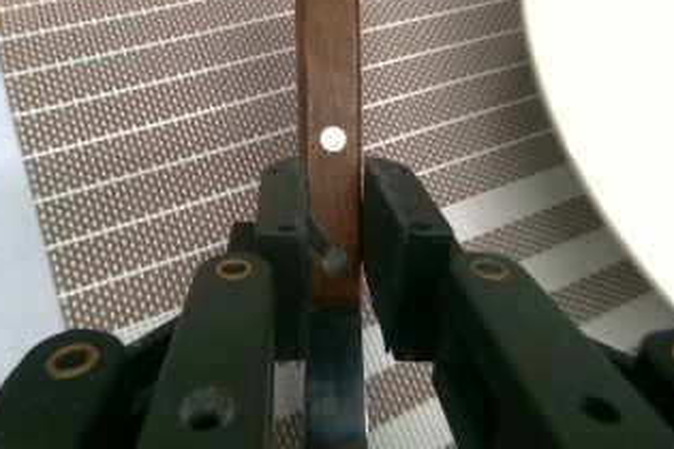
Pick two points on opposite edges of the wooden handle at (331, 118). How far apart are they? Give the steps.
Actual size ~ 1.3 cm
Endpoints: (298, 120), (360, 118)
Apparent size = sqrt((360 - 298)**2 + (120 - 118)**2) = 62 px
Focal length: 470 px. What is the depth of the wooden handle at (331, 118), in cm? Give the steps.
Distance from the camera = focal length * actual size / apparent size = 470 * 1.3 / 62 = 9.9 cm
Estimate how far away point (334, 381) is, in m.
0.093
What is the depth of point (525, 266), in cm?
13.8
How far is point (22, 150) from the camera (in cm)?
12.6
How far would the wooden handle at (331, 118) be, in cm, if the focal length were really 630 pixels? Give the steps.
Distance from the camera = focal length * actual size / apparent size = 630 * 1.3 / 62 = 13.2 cm
